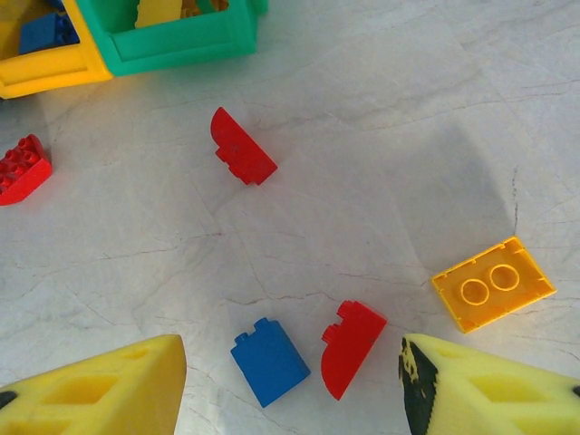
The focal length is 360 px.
**Question:** Which direction along the image's vertical axis must the gripper shift to point at the blue brick located at <270, 360>?
**Answer:** Down

**Question:** After going 10cm forward, am I still short of the blue brick located at <270, 360>? (yes/no)
**Answer:** No

**Question:** Would you say the curved red brick located at <352, 349> is left or right of the gripper?
**Answer:** Right

**Question:** How far do I shift left or right to line up with the blue brick located at <270, 360>, in centimetres?
**Answer:** Left 1.1cm

**Question:** Robot self-check: advance 20cm in gripper direction; still short of the upturned yellow brick located at <492, 283>? (yes/no)
**Answer:** No

**Question:** Relative to the hand, does the upturned yellow brick located at <492, 283> fall on the left or right?
**Answer:** Right

